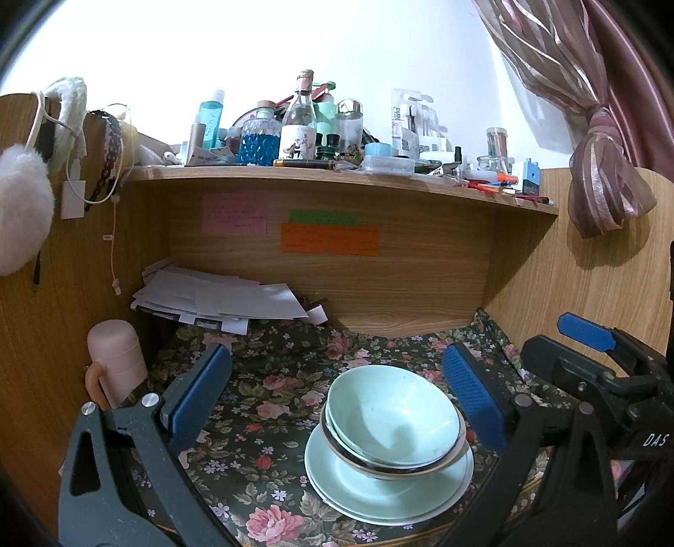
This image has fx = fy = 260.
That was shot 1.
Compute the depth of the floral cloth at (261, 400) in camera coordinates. approx. 355 millimeters
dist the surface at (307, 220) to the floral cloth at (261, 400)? approx. 354 millimeters
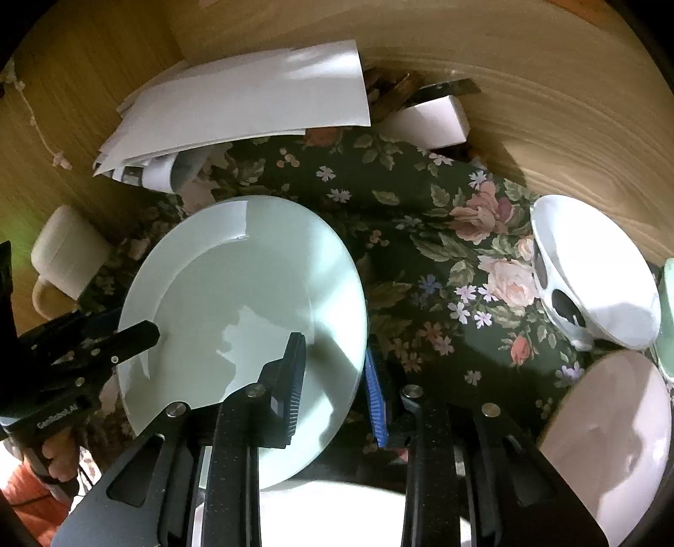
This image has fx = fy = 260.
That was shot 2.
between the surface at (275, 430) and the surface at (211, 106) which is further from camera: the surface at (211, 106)
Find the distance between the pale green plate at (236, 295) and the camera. approx. 146 millimeters
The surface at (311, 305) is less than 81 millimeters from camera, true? no
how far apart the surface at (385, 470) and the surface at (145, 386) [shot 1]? approx. 317 millimeters
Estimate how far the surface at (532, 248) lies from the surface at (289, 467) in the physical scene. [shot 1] approx. 589 millimeters
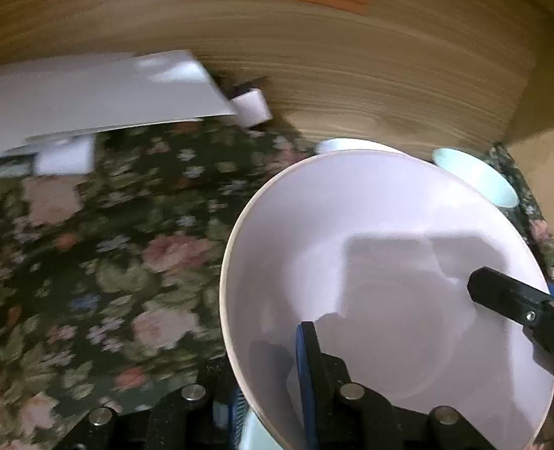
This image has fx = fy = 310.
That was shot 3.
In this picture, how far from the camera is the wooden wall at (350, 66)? approx. 334 millimeters
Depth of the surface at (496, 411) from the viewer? approx. 94 millimeters
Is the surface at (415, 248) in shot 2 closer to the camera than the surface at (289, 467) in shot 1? yes
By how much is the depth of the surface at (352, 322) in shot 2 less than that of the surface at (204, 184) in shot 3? 173 millimeters
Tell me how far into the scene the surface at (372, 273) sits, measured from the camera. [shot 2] approx. 187 millimeters
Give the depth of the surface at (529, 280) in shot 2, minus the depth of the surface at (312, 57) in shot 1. -292 millimeters
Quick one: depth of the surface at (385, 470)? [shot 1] approx. 166 millimeters
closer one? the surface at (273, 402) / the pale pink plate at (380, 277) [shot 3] the surface at (273, 402)
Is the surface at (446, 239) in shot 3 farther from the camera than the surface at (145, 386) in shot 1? no
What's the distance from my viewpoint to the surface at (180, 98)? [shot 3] approx. 210 millimeters
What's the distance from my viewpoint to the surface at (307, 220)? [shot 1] approx. 524 millimeters
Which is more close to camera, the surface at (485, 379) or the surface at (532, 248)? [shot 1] the surface at (485, 379)
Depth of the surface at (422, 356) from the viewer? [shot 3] approx. 134 millimeters
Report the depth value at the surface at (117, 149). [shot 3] approx. 214 millimeters
